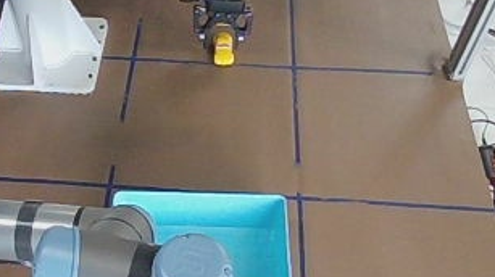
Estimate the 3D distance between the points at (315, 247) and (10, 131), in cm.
72.0
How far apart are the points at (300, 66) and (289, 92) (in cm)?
9.8
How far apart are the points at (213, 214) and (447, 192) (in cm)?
50.1
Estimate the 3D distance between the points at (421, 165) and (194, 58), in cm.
59.7
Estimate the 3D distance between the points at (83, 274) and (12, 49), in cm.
106.1
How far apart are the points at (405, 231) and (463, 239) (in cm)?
11.3
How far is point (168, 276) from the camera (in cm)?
54.2
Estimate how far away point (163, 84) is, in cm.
143.3
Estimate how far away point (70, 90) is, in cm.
141.0
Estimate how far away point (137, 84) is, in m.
1.429
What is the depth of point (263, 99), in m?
1.403
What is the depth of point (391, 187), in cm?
125.6
